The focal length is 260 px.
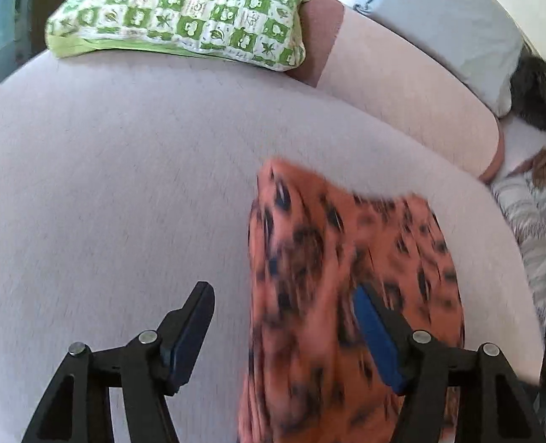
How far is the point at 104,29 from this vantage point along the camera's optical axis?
0.964 feet

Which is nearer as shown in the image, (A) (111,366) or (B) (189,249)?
(A) (111,366)

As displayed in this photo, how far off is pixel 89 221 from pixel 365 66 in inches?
24.40

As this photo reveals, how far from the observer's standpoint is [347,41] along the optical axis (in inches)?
18.98

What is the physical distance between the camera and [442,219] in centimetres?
39.3

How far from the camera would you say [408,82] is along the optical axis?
530 mm

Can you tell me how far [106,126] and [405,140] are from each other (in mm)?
606

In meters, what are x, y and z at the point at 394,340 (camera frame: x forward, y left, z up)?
(0.076, -0.042, -0.041)

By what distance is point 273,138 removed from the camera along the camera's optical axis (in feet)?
1.133

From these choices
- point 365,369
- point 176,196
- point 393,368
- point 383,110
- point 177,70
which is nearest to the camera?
point 393,368

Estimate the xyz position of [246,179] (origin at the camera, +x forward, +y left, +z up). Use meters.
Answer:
(0.281, 0.029, 0.046)

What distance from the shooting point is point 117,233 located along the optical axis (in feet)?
0.635

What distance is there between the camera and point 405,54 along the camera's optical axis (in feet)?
1.623

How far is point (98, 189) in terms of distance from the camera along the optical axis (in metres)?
0.209

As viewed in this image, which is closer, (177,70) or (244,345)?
(244,345)

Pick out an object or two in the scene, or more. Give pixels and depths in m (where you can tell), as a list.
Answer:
- pink bolster (400, 77): 0.526 m
- grey pillow (442, 10)

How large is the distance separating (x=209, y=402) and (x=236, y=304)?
81mm

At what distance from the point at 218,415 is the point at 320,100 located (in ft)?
1.759
